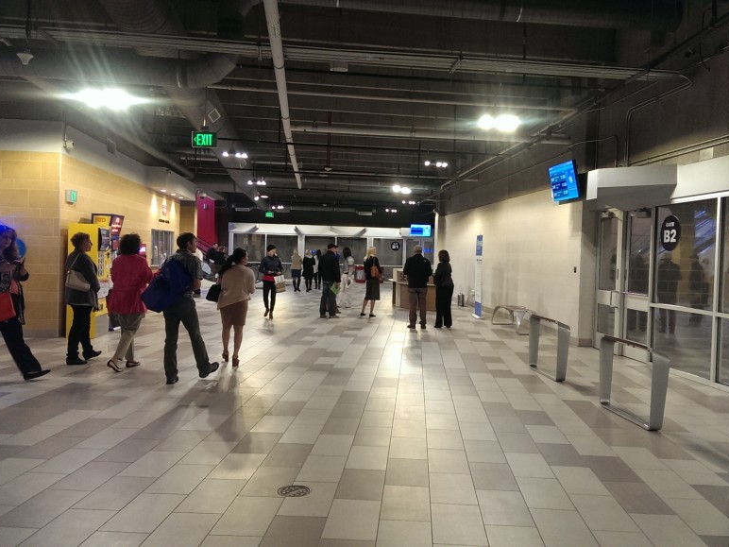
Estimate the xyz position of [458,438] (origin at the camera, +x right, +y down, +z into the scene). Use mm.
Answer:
(763, 1337, 4242)

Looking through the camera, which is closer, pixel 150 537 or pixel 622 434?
pixel 150 537

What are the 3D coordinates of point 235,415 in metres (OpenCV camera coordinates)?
(-1.15, 1.27, 4.76)

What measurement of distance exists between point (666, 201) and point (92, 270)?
745cm

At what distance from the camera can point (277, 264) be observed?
11847mm

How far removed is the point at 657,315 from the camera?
7399 mm

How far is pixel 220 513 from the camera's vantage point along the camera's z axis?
2.96 meters

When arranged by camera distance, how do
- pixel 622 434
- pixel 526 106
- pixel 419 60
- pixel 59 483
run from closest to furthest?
pixel 59 483
pixel 622 434
pixel 419 60
pixel 526 106

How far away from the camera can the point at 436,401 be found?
5.34m

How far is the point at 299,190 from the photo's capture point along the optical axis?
2208 centimetres

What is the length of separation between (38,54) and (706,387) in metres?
9.15

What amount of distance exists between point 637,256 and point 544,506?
5.95 m

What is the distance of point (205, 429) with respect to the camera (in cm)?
436

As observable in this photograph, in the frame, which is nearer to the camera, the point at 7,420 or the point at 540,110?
the point at 7,420

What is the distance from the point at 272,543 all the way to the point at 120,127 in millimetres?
9751

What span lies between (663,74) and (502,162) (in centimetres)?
669

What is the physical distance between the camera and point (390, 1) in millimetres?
5686

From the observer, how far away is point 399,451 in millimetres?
3957

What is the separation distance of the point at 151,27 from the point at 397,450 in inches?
196

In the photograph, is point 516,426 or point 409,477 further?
point 516,426

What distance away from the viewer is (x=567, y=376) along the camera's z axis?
6.63 metres

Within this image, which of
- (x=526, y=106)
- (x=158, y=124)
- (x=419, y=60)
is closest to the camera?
(x=419, y=60)

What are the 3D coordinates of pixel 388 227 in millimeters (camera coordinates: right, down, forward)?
(1262, -2389, 27210)
